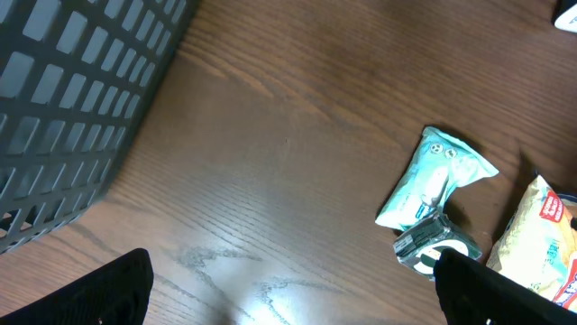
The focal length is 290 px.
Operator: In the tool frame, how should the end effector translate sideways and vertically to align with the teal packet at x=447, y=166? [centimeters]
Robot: 16.8 to the right, then 6.8 down
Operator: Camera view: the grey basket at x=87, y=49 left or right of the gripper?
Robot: left
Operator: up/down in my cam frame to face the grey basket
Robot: up
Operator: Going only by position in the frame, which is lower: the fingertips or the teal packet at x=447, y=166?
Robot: the fingertips
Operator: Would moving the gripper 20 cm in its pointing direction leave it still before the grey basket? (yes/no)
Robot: no
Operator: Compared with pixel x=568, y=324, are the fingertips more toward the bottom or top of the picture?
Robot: top
